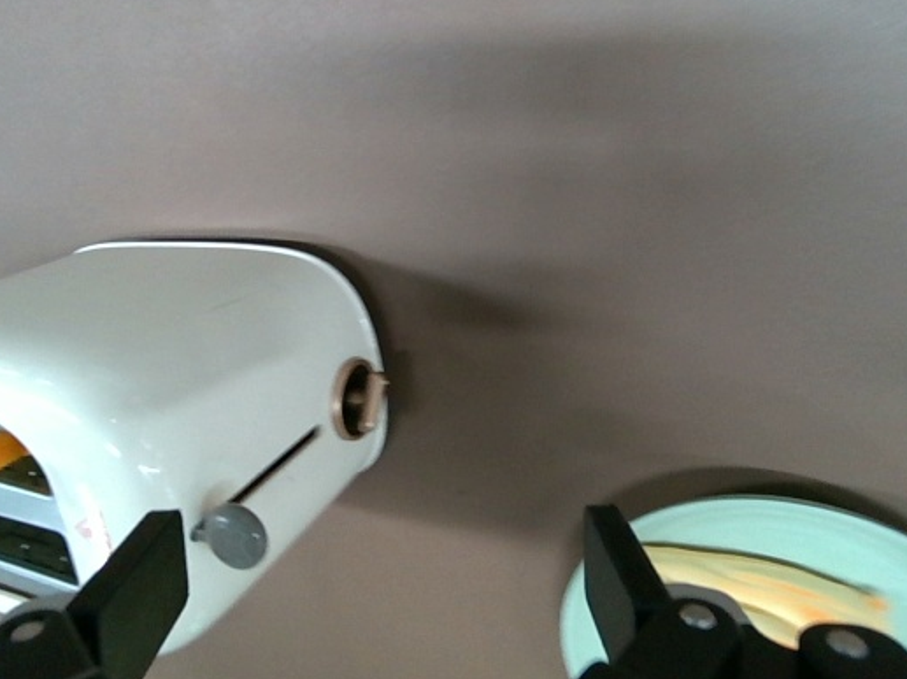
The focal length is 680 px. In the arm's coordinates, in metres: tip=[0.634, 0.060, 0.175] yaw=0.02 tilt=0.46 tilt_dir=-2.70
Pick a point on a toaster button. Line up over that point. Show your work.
Toaster button: pixel (234, 534)
Going straight down, the gripper lands at: (575, 274)
Offset right in the image ≈ -0.079 m
Offset up in the image ≈ -0.057 m
Image right, in the arm's axes = (cos(yaw), sin(yaw)) = (cos(0.02), sin(0.02)) = (1.000, 0.020)
Image up, in the arm's axes = (-sin(yaw), cos(yaw)) = (-0.020, 1.000)
Move = offset right * image right + offset up * image up = -0.079 * (1.000, 0.020) + (-0.057) * (-0.020, 1.000) = (-0.078, -0.059) m
Goal = tip + move = (0.634, 0.060) + (-0.078, -0.059) = (0.556, 0.001) m
Length of the move = sqrt((-0.078)^2 + (-0.059)^2) = 0.098 m
Already lined up (within 0.02 m)? 0.098 >= 0.02, so no
